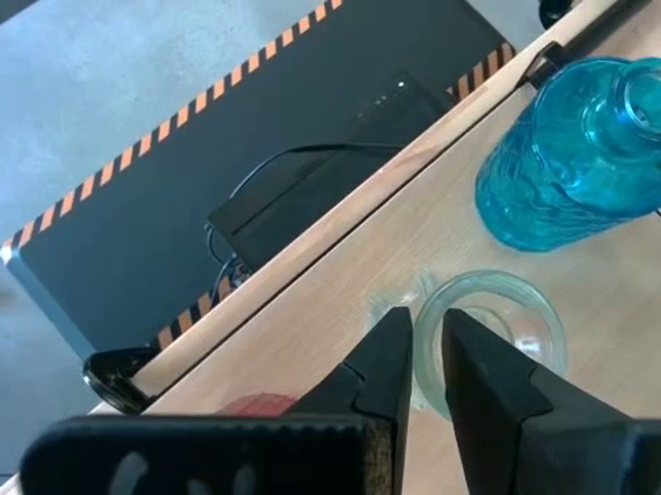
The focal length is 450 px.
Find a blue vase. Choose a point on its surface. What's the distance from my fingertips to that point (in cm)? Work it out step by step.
Where the fingertips would meet: at (432, 329), depth ≈ 11.0 cm
Blue vase: at (585, 167), depth ≈ 15.0 cm
Ahead = object depth − fingertip depth = 15.0 − 11.0 = 4.0 cm
Right of the fingertips ≈ 5.5 cm
Down from the fingertips ≈ -4.8 cm
Straight-line distance = √(ahead² + right² + down²) = √(4.0² + 5.5² + (-4.8)²) = 8.3 cm
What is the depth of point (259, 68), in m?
1.273
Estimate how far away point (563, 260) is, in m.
0.237
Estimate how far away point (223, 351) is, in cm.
21.7
